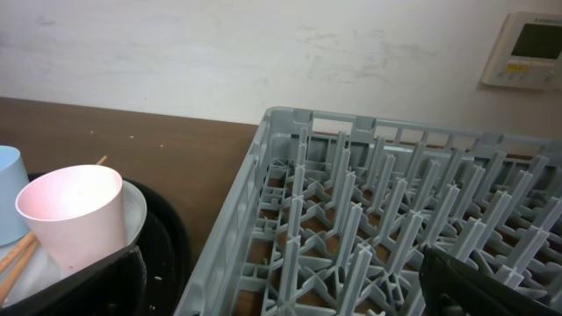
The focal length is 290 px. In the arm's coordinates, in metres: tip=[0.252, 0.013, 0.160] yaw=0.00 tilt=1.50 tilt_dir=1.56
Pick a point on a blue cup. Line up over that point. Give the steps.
Blue cup: pixel (14, 180)
Going straight down, the gripper lands: below the picture
Error right in the picture ~ -0.253 m
Error up in the picture ~ 0.165 m
Picture right, in the arm's axes = (cos(yaw), sin(yaw)) = (cos(0.00), sin(0.00)) = (1.000, 0.000)
Picture up, in the arm's axes = (-sin(yaw), cos(yaw)) = (0.000, 1.000)
Move = error right * picture right + error up * picture up = -0.253 * (1.000, 0.000) + 0.165 * (0.000, 1.000) = (-0.253, 0.165) m
Target = tip + move = (0.252, 0.013) + (-0.253, 0.165) = (-0.001, 0.178) m
Length of the move = sqrt((-0.253)**2 + 0.165**2) = 0.302 m
Already lined up (within 0.02 m)? 0.302 >= 0.02, so no
